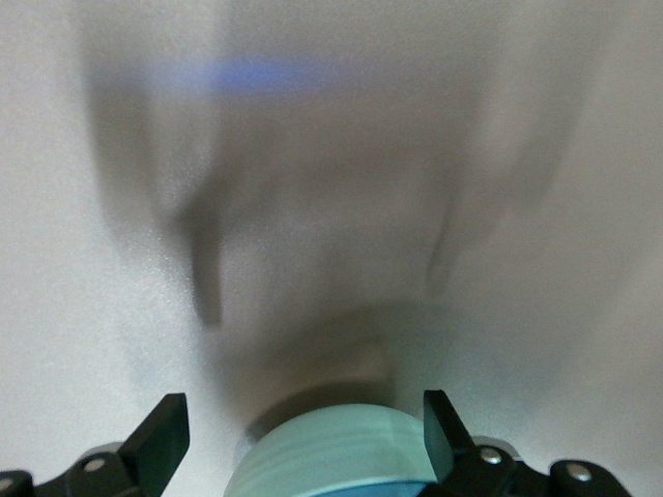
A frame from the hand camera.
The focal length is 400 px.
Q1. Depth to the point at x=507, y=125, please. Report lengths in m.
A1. 0.136 m

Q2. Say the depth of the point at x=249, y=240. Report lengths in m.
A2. 0.146 m

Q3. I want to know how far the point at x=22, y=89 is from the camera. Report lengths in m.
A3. 0.109 m

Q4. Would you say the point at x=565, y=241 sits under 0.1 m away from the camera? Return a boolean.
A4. False

